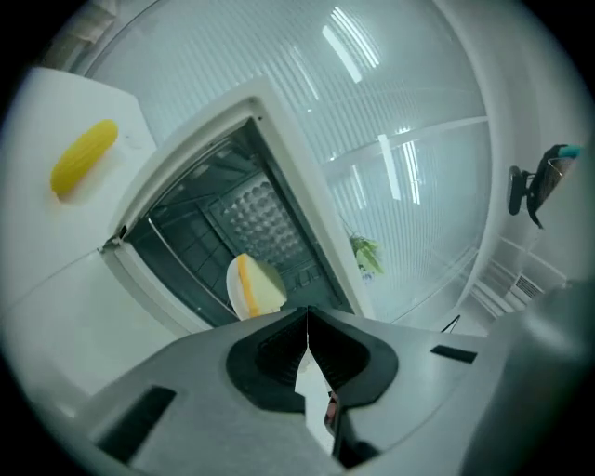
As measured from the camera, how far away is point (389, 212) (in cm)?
46.6

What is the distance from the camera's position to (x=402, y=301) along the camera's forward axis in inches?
29.62

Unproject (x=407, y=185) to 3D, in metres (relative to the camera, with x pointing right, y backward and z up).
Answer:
(0.395, -0.432, 0.198)

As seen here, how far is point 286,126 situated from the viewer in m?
0.091

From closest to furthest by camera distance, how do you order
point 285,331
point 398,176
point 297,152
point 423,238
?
point 285,331, point 297,152, point 398,176, point 423,238

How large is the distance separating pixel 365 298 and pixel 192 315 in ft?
0.870

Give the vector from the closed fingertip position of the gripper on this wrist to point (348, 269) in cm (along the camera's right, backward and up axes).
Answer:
(4.9, -5.3, 1.6)

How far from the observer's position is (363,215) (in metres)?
0.453

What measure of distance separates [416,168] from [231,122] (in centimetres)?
61.1

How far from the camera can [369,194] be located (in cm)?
42.7

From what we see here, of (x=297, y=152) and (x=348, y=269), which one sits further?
(x=348, y=269)

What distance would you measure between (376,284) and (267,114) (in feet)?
2.391

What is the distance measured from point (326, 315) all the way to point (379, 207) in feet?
1.555

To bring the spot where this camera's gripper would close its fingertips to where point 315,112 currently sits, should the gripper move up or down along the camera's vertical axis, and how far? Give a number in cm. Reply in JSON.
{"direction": "up", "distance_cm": 39.3}

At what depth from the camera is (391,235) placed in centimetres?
50.9

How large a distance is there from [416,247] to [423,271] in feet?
0.806

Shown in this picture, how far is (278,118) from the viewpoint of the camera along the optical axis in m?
0.087

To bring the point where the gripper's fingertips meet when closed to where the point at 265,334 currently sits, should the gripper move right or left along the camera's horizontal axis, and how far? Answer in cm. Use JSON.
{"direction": "left", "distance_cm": 2.7}

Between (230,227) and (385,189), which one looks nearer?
(230,227)

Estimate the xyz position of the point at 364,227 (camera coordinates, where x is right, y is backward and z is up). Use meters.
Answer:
(0.225, -0.474, 0.040)

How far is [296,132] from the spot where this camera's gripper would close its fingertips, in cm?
13.7

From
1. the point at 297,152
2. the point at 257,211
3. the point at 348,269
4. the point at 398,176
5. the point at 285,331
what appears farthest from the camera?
the point at 398,176

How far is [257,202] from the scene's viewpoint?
31.9cm

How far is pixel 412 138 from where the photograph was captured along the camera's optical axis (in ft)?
1.171

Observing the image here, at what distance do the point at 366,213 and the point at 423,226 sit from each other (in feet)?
1.131

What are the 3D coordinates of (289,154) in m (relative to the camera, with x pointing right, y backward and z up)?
(-0.010, -0.104, 0.068)

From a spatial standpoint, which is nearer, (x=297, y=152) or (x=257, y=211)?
(x=297, y=152)
